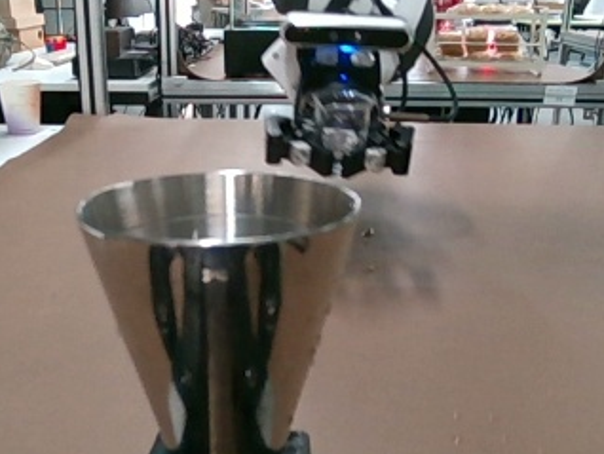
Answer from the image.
Operator: nearer the camera? the point at column 475, row 44 or the point at column 63, row 263
Answer in JSON.
Robot: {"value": "point at column 63, row 263"}
Operator: From this vantage point, how far off is the point at column 217, row 266 in metres? Answer in JSON.
Robot: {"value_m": 0.106}
Operator: Quick one: the point at column 156, row 413 or the point at column 21, row 126, which is farther out from the camera? Answer in JSON.
Robot: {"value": "point at column 21, row 126"}
Operator: Measured from the camera, is the point at column 532, row 56 farther than the point at column 266, row 378? Answer in JSON.
Robot: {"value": true}
